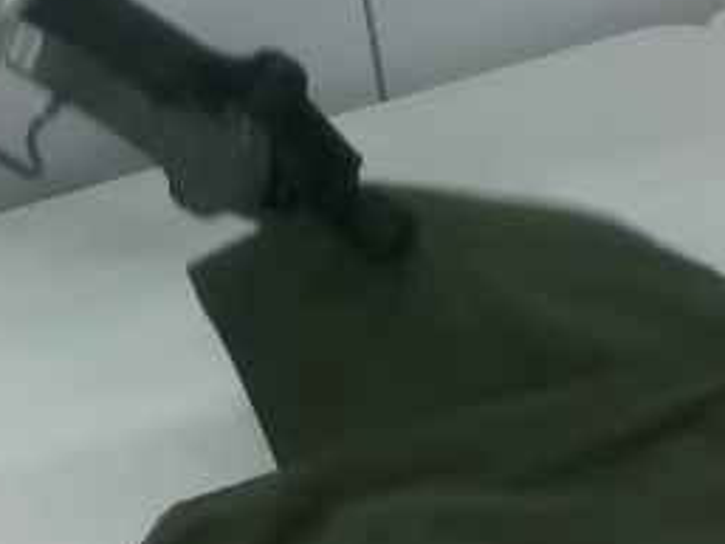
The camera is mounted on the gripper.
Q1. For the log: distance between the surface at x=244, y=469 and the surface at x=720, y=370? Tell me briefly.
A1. Roughly 15.5cm in a straight line.

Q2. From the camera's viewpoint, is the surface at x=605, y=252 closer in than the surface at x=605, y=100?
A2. Yep

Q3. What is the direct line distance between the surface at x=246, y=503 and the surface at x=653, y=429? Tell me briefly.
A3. Straight line: 12.5cm.

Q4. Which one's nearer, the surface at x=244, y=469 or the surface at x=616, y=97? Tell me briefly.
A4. The surface at x=244, y=469 is closer to the camera.

